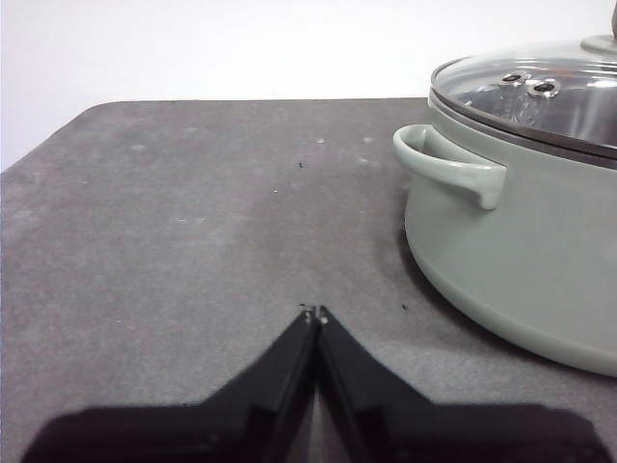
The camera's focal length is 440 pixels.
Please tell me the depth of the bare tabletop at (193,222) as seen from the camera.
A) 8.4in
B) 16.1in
B
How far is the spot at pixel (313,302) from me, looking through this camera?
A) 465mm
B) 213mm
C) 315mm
C
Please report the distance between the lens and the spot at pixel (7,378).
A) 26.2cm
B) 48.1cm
A
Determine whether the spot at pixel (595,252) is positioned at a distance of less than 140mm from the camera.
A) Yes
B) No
B
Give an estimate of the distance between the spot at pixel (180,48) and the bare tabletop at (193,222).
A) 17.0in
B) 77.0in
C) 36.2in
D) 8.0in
A
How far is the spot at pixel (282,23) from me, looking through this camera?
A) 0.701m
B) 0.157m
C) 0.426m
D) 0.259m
A
